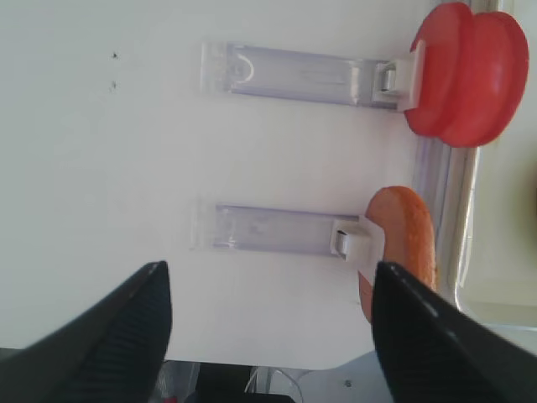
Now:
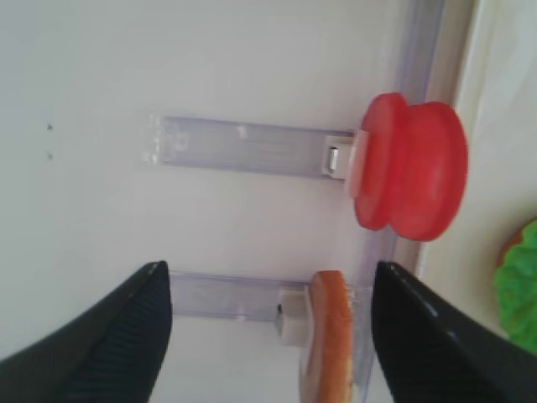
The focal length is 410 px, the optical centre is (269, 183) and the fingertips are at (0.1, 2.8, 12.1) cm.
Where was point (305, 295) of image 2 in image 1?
[362, 221]
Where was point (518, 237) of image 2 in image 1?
out of view
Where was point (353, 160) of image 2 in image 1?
[415, 72]
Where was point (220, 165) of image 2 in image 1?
[278, 94]
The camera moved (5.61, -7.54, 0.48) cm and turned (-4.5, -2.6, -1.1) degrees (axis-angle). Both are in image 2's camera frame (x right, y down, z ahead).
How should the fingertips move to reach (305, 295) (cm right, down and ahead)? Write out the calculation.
In image 1: (362, 221)
Lens distortion: small
With the camera's turn undone = (362, 221) rotated by (4.5, 2.6, 1.1) degrees = (381, 191)
Shift in y = 191 - 295 = -104 px
Pixels from centre = 191 - 183 = 8 px
Depth = (focal length × move down - pixels from centre × move ahead) / shift = (410 × (-7.54) - 8 × 0.48) / (-104) = (-3091.4 - 3.84) / (-104) = -3095.24 / (-104) = 29.8 cm
Right of the camera = (x - centre x) × depth / focal length = (305 - 269) × 29.8 / 410 = 2.6 cm
Down from the camera = (y - centre y) × depth / focal length = (295 - 183) × 29.8 / 410 = 8.1 cm
Offset = (right, down, depth) - fingertips = (2.6, 8.1, 29.8) - (0.1, 2.8, 12.1) = (2.5, 5.3, 17.7) cm
Would the fingertips close on that exact spot? no
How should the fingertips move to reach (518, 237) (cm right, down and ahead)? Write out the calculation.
In image 1: out of view, so can't triangulate
Estimated depth ≈ 29.1 cm
Right of the camera ≈ 17.4 cm
Down from the camera ≈ 3.8 cm
Offset = (right, down, depth) - fingertips = (17.4, 3.8, 29.1) - (0.1, 2.8, 12.1) = (17.3, 1.0, 17.0) cm
Would the fingertips close on that exact spot? no
